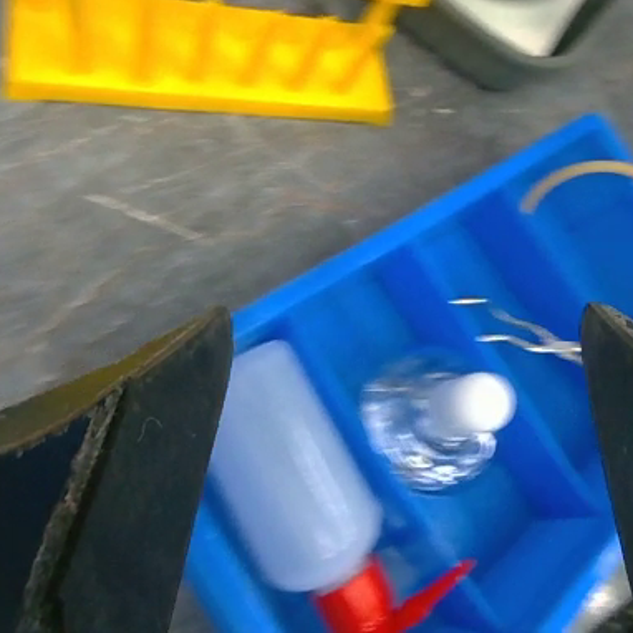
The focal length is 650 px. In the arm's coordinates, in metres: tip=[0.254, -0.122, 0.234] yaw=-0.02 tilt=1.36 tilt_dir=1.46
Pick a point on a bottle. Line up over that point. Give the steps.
Bottle: at (309, 516)
Where the gripper would land: (256, 438)
Error right in the picture ≈ 0.027 m
Error up in the picture ≈ -0.031 m
Picture right, in the arm's axes = (cos(yaw), sin(yaw)) = (cos(-0.02), sin(-0.02)) = (1.000, -0.020)
Picture up, in the arm's axes = (-sin(yaw), cos(yaw)) = (0.020, 1.000)
Move = error right × picture right + error up × picture up = 0.027 × (1.000, -0.020) + (-0.031) × (0.020, 1.000) = (0.026, -0.032) m
Target = tip + move = (0.254, -0.122) + (0.026, -0.032) = (0.280, -0.154) m
Length of the move = √(0.026² + (-0.032)²) = 0.041 m
Lined up before moving (within 0.02 m)? 0.041 ≥ 0.02, so no
